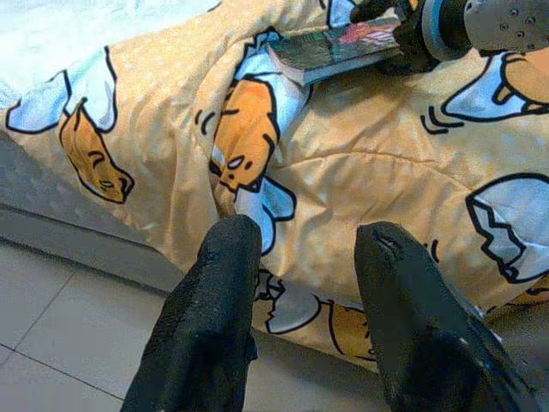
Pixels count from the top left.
the spot at pixel (54, 98) z-depth = 21 inches.
distance from camera to the spot at pixel (397, 75) = 17 inches.
foreground pick, the spot at pixel (419, 159) vs the spot at pixel (35, 21) = The spot at pixel (419, 159).
the spot at pixel (165, 88) camera depth = 18 inches.
viewer distance to the spot at pixel (242, 166) = 16 inches.
the spot at pixel (241, 163) camera depth = 16 inches.
